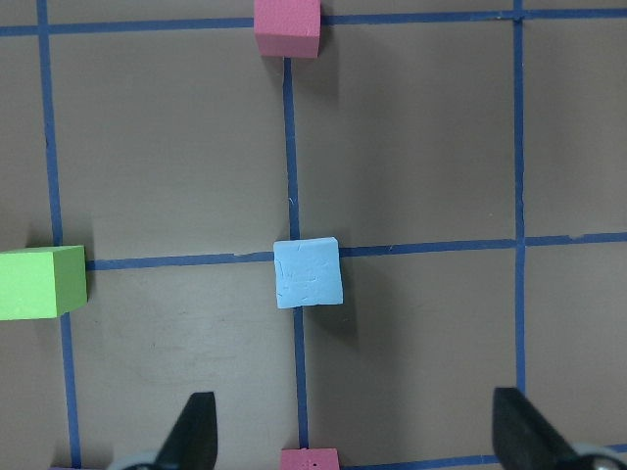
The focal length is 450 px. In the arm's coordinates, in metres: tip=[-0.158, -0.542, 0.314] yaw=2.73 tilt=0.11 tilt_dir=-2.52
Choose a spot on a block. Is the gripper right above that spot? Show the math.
Block: at (42, 279)
Where the gripper would land: (316, 295)
Offset right in the picture ≈ -0.244 m
Offset up in the picture ≈ 0.021 m
Picture right, in the arm's axes = (cos(yaw), sin(yaw)) = (cos(2.73), sin(2.73)) = (-0.916, 0.400)
Picture up, in the arm's axes = (-sin(yaw), cos(yaw)) = (-0.400, -0.916)
Move = offset right * picture right + offset up * picture up = -0.244 * (-0.916, 0.400) + 0.021 * (-0.400, -0.916) = (0.215, -0.117) m
Goal = tip + move = (-0.158, -0.542) + (0.215, -0.117) = (0.057, -0.659) m
Distance to move = sqrt(0.215^2 + (-0.117)^2) = 0.245 m
Lined up (within 0.02 m)? 0.245 >= 0.02, so no
